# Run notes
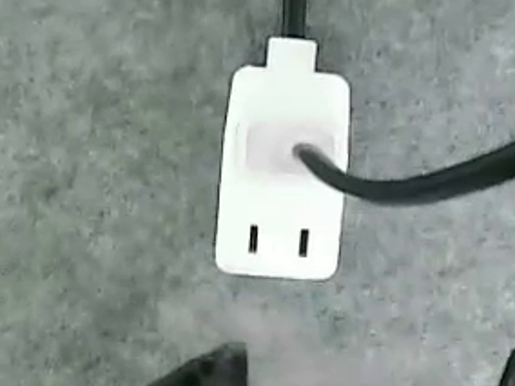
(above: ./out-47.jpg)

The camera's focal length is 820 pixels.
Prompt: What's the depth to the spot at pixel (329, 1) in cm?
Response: about 21.0 centimetres

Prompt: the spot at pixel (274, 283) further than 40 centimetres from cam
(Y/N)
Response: N

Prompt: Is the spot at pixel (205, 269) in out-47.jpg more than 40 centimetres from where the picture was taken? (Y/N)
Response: N

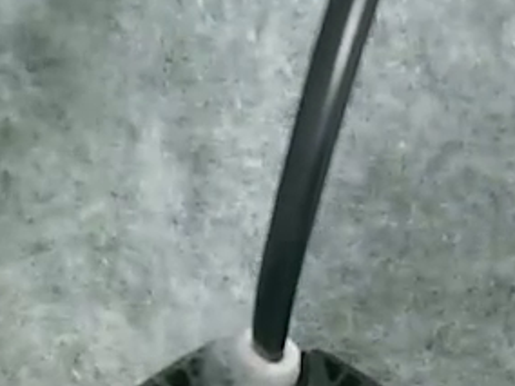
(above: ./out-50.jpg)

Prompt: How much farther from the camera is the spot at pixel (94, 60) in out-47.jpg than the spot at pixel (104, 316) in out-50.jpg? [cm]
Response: 4.2 centimetres

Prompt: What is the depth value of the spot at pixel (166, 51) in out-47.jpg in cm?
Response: about 20.9 centimetres

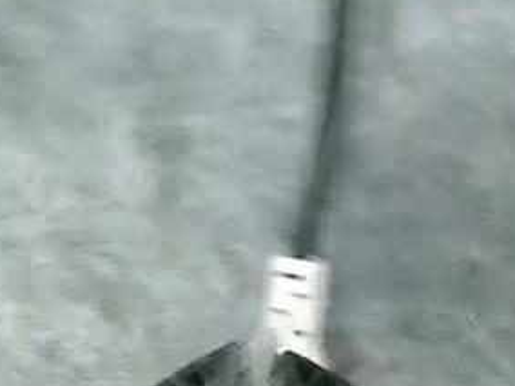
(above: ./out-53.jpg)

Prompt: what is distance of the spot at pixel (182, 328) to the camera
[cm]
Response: about 16.8 centimetres

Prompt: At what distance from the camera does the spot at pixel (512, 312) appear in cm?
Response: about 16.8 centimetres

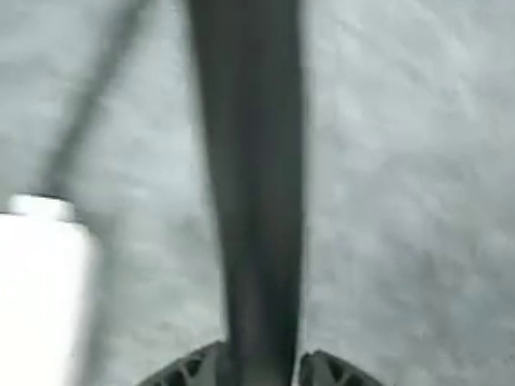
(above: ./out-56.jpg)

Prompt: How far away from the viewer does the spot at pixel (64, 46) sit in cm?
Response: about 24.1 centimetres

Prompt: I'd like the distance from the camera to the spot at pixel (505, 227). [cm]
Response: about 22.6 centimetres

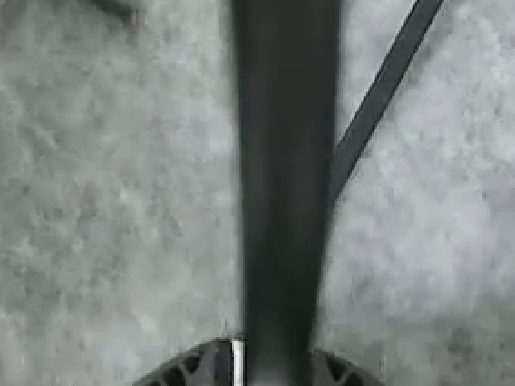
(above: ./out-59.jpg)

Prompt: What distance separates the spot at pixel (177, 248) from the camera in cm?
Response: about 17.5 centimetres

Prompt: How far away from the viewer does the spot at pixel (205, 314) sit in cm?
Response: about 17.1 centimetres

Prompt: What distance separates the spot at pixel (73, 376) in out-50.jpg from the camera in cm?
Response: about 16.7 centimetres

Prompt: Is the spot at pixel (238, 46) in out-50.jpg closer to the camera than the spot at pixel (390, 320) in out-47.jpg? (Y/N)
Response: Y

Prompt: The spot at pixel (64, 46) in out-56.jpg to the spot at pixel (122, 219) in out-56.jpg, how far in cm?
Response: about 5.4 centimetres

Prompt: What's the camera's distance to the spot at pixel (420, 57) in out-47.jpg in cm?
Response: about 21.2 centimetres

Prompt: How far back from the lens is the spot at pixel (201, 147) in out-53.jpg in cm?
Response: about 16.7 centimetres

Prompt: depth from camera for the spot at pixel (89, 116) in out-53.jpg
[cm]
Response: about 16.7 centimetres

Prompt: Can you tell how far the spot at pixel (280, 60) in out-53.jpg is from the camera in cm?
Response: about 16.7 centimetres

